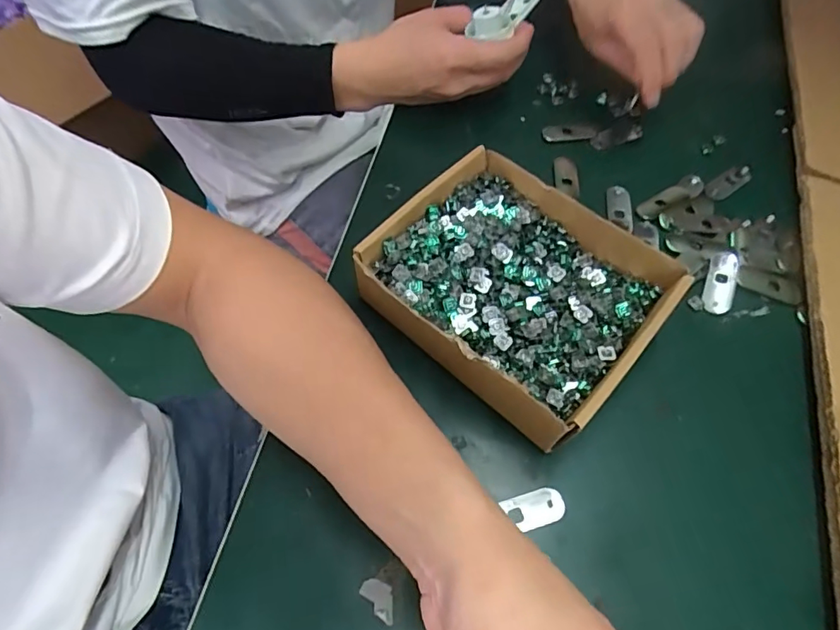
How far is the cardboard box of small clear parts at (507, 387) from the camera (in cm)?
32.8
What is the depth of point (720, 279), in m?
0.36
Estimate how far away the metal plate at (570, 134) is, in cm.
44.3
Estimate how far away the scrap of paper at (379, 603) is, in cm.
26.0
